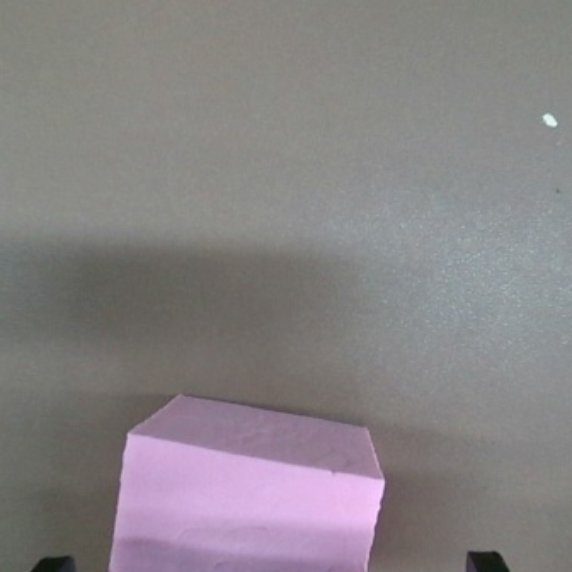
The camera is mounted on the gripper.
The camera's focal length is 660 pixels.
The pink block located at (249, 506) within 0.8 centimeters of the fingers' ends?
Nope
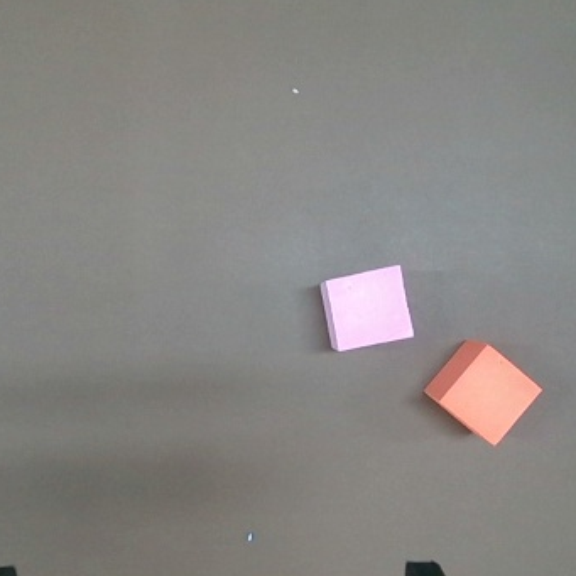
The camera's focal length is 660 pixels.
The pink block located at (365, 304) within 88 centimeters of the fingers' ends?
Yep
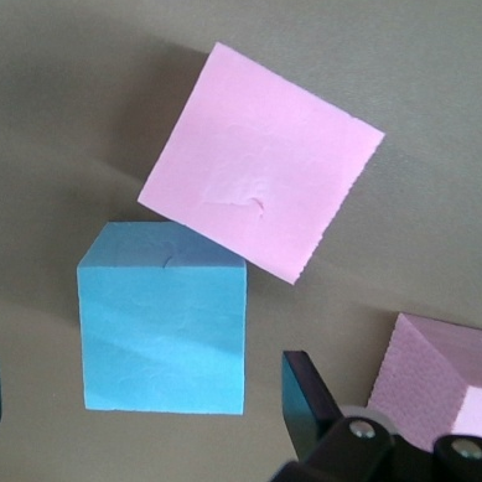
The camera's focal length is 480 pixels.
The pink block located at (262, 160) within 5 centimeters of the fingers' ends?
Nope
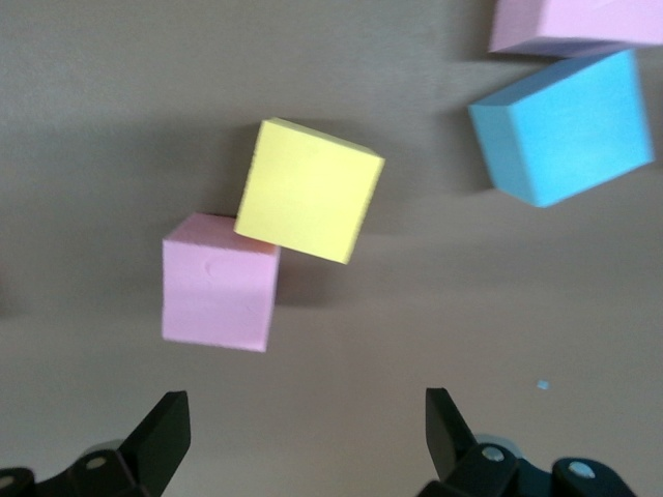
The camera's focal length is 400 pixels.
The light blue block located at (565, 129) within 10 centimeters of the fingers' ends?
Nope
